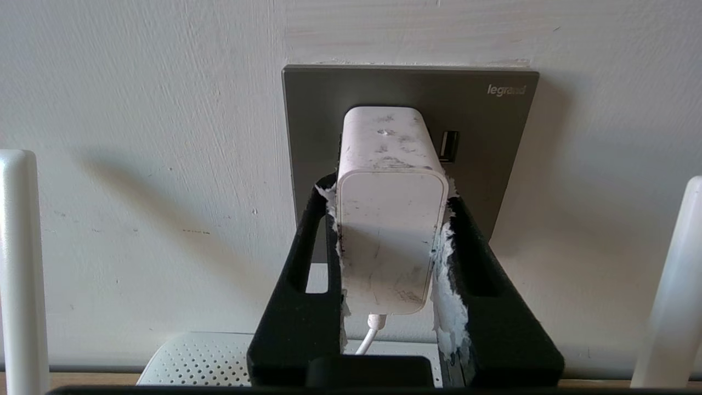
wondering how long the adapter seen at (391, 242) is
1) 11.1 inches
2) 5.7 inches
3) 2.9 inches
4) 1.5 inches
3
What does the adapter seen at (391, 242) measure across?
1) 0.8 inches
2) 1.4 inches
2
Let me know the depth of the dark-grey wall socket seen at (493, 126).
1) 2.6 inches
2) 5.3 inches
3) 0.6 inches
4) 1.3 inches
2
